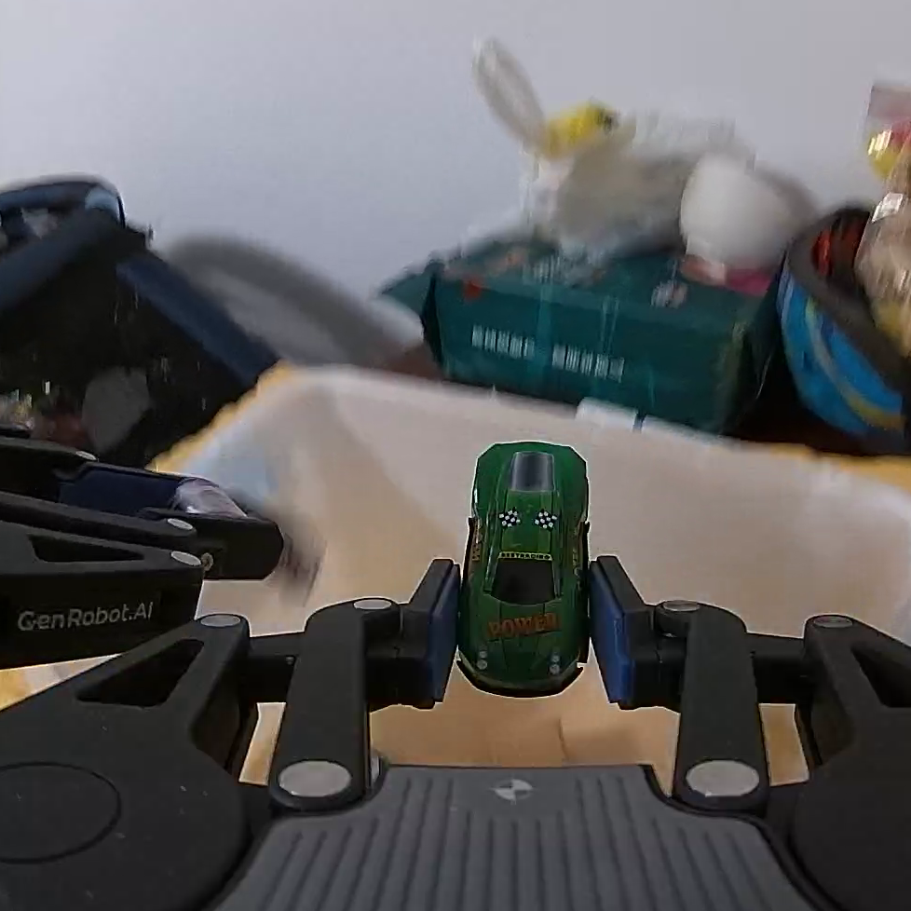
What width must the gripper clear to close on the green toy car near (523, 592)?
~23 mm.
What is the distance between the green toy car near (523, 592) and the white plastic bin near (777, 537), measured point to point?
~137 mm.
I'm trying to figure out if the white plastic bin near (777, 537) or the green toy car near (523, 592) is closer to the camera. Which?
The green toy car.
